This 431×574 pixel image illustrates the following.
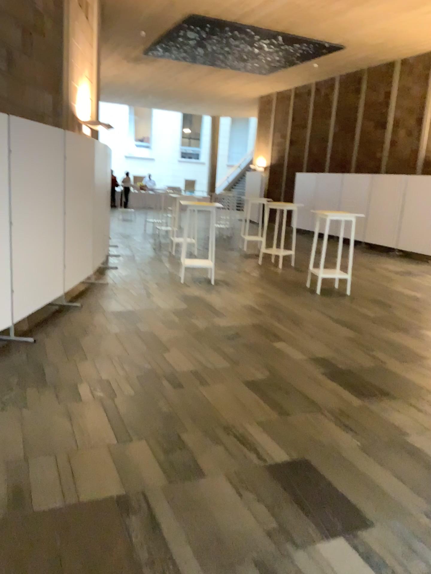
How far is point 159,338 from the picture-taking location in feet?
15.2

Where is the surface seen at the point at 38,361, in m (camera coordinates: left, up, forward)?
(1.45, -0.62, 3.89)

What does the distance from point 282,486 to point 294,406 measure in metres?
0.98

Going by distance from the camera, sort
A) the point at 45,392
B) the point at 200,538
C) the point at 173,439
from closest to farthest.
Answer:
the point at 200,538, the point at 173,439, the point at 45,392

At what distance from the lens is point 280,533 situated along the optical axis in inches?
84.6

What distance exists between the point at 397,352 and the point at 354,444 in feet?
6.41

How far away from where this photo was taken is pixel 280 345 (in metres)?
4.70

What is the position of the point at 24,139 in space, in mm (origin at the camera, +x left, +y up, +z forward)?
(1681, 1284, 4191)

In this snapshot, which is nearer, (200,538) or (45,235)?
(200,538)

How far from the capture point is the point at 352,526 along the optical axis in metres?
2.22

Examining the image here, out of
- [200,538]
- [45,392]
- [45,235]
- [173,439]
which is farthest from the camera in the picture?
[45,235]

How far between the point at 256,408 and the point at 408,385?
4.54 feet

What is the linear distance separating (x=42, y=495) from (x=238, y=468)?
3.30ft

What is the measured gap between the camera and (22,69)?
4.61 metres

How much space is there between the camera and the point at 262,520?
2.22 m

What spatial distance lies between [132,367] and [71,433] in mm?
1079

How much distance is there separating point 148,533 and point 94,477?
19.4 inches

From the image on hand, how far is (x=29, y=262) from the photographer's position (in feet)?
14.7

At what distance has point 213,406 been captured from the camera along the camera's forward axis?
334 cm

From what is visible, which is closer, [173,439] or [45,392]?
[173,439]

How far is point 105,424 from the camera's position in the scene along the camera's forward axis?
2979 mm

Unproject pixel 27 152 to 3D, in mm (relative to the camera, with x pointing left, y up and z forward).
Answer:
(1686, 1183, 4254)
